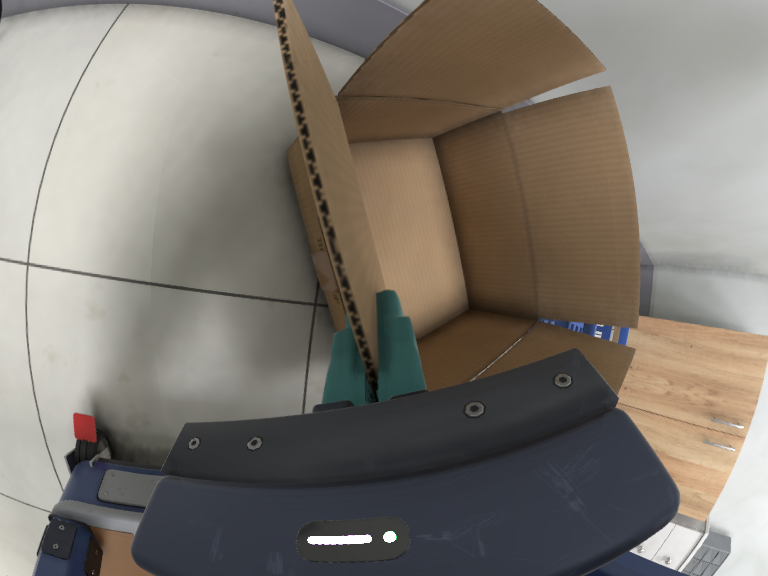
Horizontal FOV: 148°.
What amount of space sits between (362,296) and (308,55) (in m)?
0.100

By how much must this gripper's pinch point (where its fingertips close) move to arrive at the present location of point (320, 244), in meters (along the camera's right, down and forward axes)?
(-0.066, -0.059, 0.166)

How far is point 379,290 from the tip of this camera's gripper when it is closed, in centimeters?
2.2

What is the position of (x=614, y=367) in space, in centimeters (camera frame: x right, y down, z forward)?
(26.3, 9.1, 25.9)

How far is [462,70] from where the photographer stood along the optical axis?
19.5 centimetres

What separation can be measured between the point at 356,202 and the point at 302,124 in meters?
0.084

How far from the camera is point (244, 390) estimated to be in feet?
1.083

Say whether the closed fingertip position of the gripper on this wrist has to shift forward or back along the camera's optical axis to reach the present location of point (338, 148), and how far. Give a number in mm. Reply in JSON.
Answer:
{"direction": "back", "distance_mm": 24}

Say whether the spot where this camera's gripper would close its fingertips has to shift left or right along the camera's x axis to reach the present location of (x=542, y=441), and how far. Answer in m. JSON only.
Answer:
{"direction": "right", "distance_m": 0.032}

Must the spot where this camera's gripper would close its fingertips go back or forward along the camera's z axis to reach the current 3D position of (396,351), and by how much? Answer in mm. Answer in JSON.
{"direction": "back", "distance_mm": 52}

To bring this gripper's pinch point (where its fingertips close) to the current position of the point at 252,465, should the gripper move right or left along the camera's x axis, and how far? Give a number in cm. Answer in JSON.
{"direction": "left", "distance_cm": 2.5}

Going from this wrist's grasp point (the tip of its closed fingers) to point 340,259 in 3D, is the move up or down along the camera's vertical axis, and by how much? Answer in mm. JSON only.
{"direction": "up", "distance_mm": 19}

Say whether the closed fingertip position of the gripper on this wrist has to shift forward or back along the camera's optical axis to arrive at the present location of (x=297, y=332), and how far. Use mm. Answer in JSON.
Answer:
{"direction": "forward", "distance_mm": 210}

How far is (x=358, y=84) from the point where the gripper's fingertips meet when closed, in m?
0.170

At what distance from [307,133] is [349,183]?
0.070 meters

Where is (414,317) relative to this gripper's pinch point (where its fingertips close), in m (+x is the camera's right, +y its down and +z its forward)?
(0.050, 0.033, 0.290)

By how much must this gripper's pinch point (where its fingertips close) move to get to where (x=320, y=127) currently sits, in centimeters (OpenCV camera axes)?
(-1.8, -6.7, -6.2)

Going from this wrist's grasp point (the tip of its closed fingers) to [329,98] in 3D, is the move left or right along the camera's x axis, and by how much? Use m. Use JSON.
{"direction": "left", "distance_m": 0.025}

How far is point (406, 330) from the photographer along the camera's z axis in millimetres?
110

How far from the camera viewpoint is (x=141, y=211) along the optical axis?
0.248 meters
